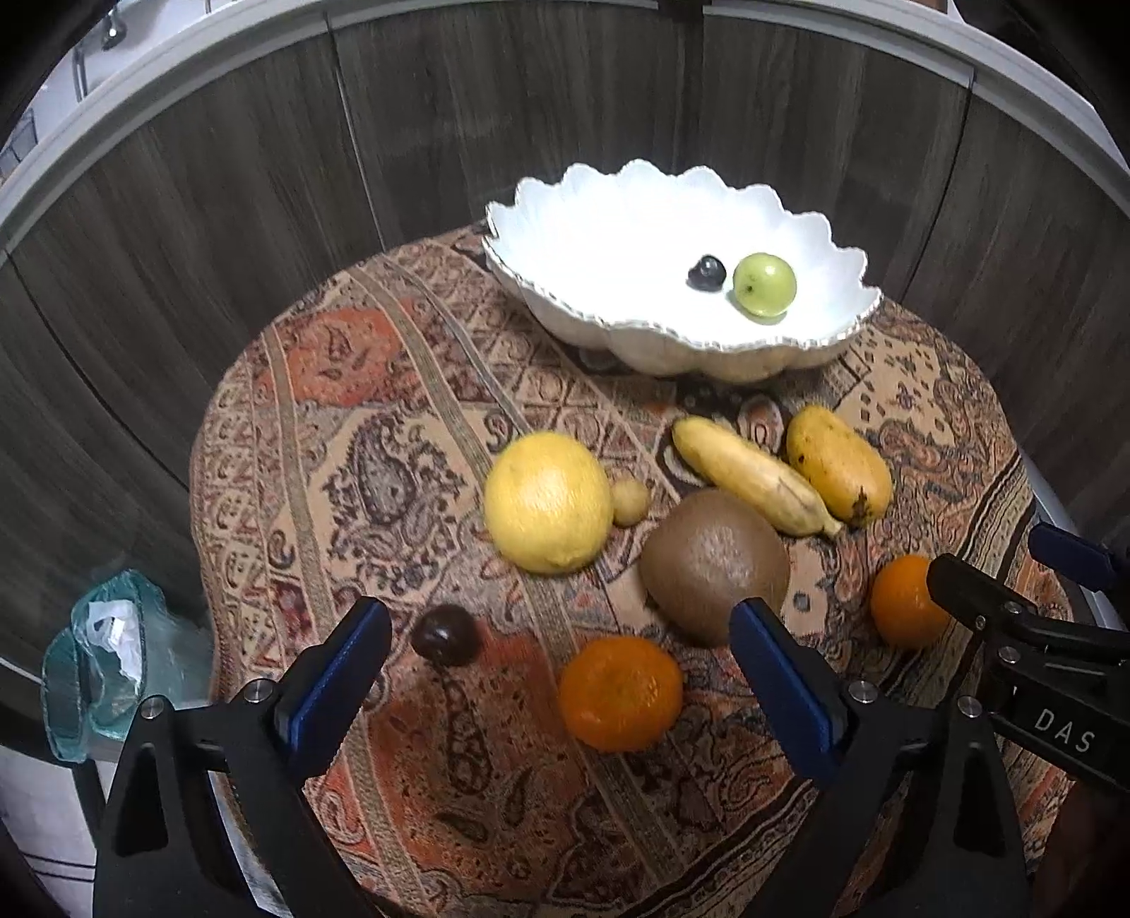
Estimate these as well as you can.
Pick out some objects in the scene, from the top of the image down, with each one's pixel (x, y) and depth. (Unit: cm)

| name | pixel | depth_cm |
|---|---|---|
| white scalloped bowl | [600, 260] | 32.3 |
| small black fruit | [709, 274] | 28.9 |
| green apple | [765, 284] | 26.2 |
| yellow banana | [736, 465] | 19.8 |
| yellow mango | [854, 481] | 17.6 |
| small tan round fruit | [631, 499] | 19.8 |
| small tan round fruit | [547, 501] | 16.1 |
| brown round fruit | [713, 552] | 15.0 |

